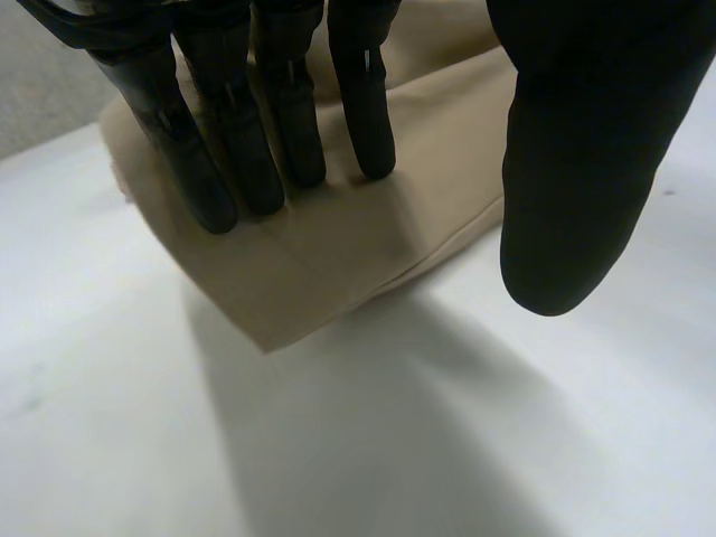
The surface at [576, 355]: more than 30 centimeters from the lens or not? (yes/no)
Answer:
No.
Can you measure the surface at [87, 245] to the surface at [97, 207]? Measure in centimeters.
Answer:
It comes to 6.8 centimeters.
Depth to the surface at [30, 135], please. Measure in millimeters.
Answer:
Somewhere near 620 millimeters.
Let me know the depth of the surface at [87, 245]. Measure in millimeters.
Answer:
Close to 309 millimeters.
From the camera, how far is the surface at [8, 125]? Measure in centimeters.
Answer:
It's about 60.4 centimeters away.
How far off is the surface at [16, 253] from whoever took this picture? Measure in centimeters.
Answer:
32.4 centimeters.
